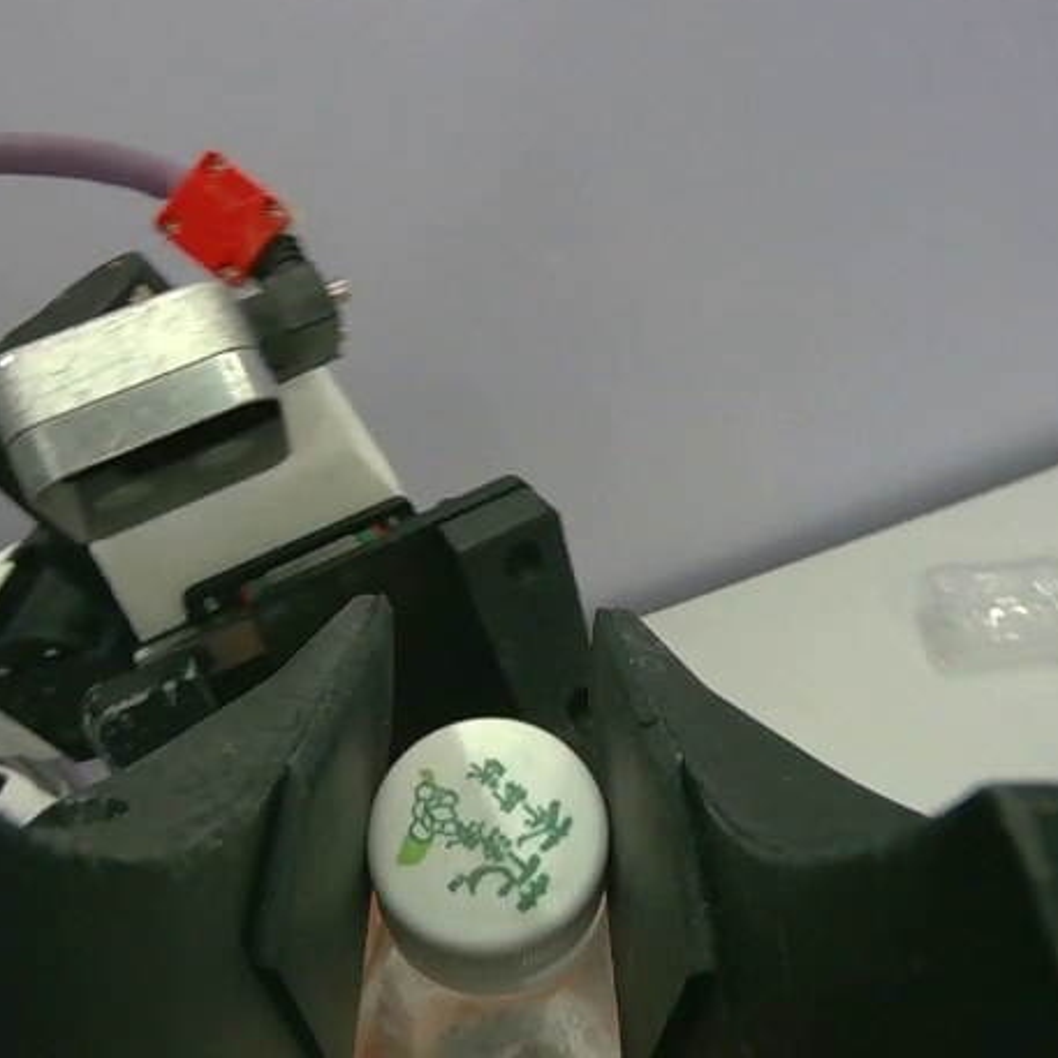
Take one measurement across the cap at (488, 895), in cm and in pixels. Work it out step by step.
Actual size ~ 3.2 cm
Opposite edges: (488, 718), (488, 994)
Size in the image = 994 - 718 = 276 px
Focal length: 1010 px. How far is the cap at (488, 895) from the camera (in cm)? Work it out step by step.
Distance = focal length * actual size / size in the image = 1010 * 3.2 / 276 = 11.7 cm
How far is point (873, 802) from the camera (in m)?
0.080
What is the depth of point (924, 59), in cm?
59.2
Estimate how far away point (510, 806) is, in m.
0.123
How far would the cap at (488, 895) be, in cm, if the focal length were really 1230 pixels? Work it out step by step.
Distance = focal length * actual size / size in the image = 1230 * 3.2 / 276 = 14.3 cm
